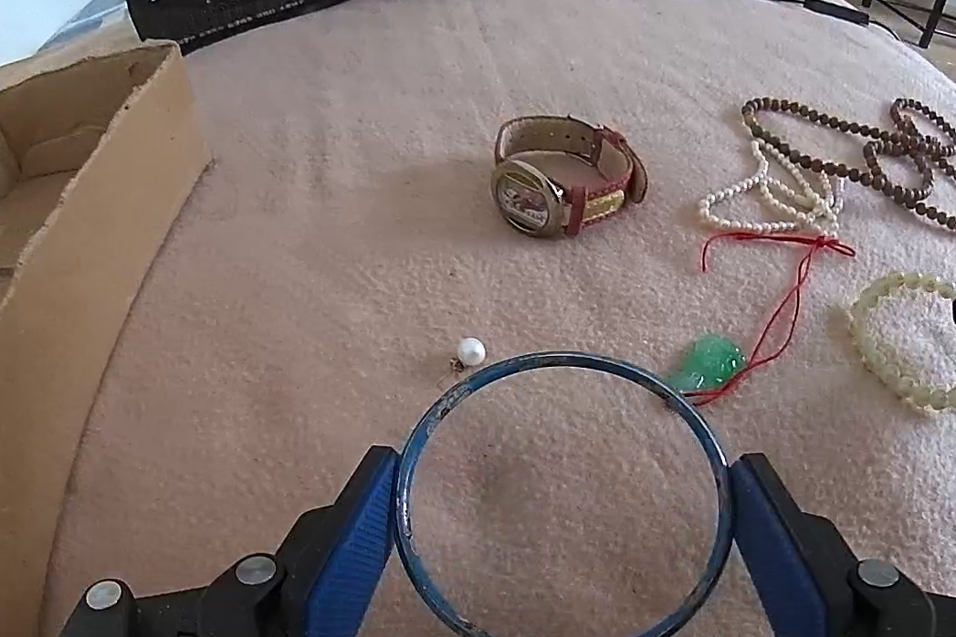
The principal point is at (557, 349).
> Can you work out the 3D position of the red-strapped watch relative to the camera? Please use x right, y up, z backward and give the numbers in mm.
(-11, 41, -204)
